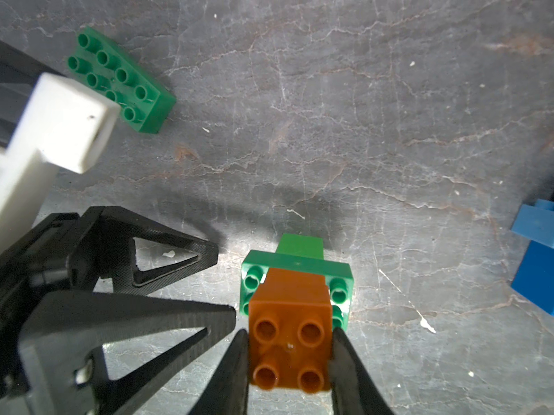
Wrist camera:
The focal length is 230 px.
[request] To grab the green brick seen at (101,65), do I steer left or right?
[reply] left
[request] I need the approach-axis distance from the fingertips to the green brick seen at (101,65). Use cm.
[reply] That'd be 11.3cm.
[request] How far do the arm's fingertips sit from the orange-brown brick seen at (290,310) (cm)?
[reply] Close to 1.8cm.
